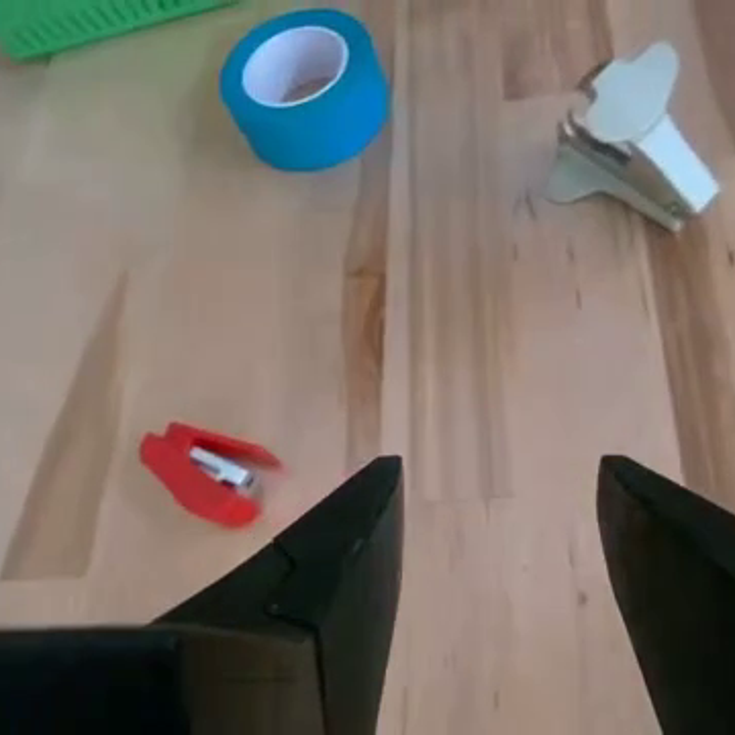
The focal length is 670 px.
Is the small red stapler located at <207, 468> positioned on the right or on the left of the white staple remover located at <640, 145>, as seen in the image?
left
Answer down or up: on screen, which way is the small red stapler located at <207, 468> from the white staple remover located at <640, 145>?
down
